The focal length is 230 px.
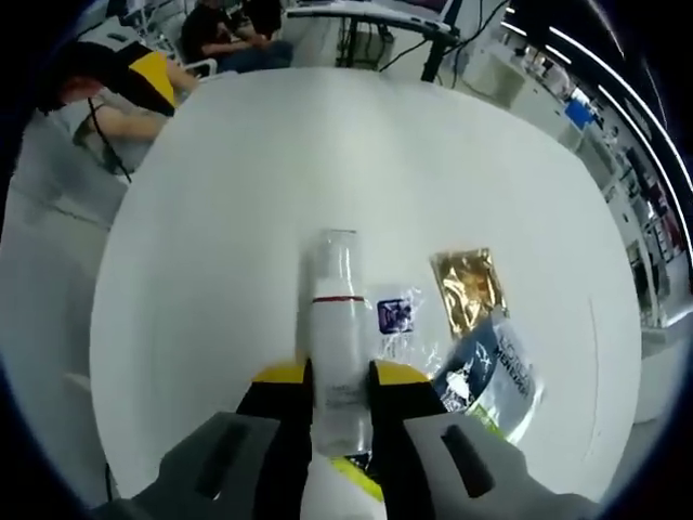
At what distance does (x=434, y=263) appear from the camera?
162 millimetres

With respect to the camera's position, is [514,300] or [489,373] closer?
[489,373]

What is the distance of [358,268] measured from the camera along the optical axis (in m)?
0.153

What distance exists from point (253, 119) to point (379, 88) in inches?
7.87

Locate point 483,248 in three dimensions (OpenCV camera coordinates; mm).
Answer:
(124, -11, 174)

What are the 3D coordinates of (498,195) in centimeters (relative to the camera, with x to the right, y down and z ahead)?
(17.6, -7.4, 20.8)

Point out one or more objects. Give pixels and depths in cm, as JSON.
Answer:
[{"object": "gold foil sachet", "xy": [469, 290], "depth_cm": 15.5}, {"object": "purple label", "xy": [397, 316], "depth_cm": 14.2}, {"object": "dark-and-white sachet", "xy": [489, 374], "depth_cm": 12.7}, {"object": "white round table", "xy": [217, 217], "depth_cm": 15.7}, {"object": "white bottle", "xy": [337, 325], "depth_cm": 11.2}]

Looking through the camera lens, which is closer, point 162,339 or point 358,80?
point 162,339

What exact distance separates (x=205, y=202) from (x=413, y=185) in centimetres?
18.1

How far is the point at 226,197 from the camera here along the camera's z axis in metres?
0.165

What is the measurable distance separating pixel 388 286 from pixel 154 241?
0.189 meters

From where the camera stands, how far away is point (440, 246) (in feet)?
0.554

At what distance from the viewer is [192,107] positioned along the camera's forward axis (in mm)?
226

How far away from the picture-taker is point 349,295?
122 mm

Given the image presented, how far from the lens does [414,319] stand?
143 mm

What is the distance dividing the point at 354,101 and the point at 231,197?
0.675ft

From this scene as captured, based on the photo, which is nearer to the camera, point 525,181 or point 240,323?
point 240,323

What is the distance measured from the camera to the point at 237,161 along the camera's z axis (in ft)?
0.599
